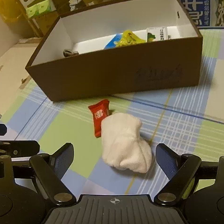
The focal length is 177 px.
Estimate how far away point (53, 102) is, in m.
0.42
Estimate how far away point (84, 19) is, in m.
0.48
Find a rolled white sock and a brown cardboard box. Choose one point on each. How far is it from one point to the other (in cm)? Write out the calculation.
Rolled white sock: pixel (126, 142), depth ≈ 24.4 cm
Brown cardboard box: pixel (115, 73), depth ≈ 32.5 cm
Gap in the image plane ≈ 11.3 cm
Depth gap = 32.5 − 24.4 = 8.1 cm
Distance = √(gap in the image plane² + depth gap²) = √(11.3² + 8.1²) = 13.9 cm
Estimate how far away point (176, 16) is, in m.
0.44
